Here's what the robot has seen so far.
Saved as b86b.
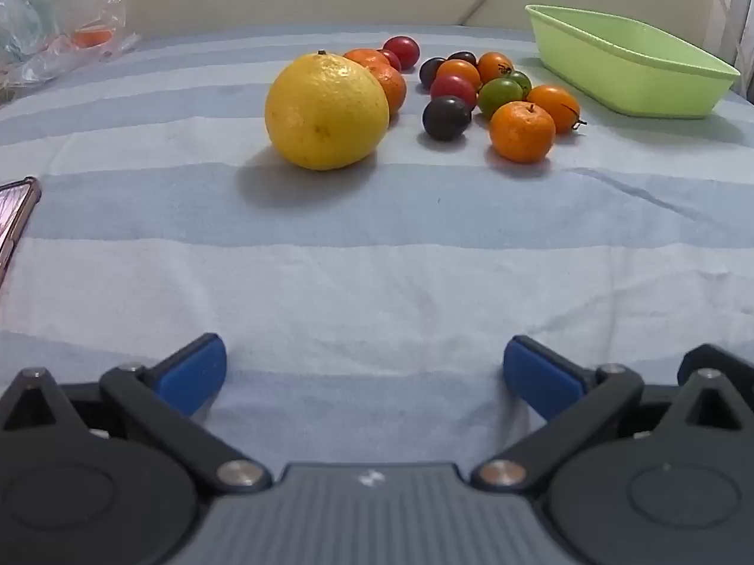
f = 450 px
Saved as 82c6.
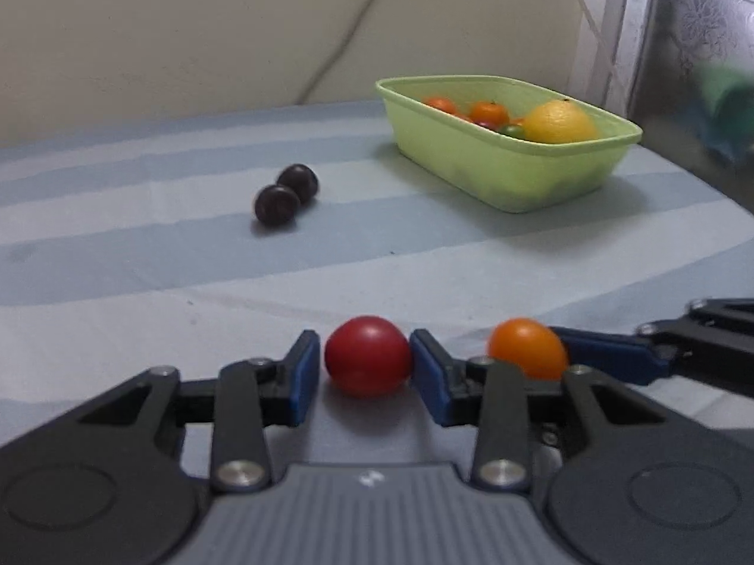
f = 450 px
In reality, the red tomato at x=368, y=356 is 2.9 cm wide.
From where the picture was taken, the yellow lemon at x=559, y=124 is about 28.6 cm away.
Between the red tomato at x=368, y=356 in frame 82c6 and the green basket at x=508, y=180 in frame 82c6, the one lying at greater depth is the green basket.
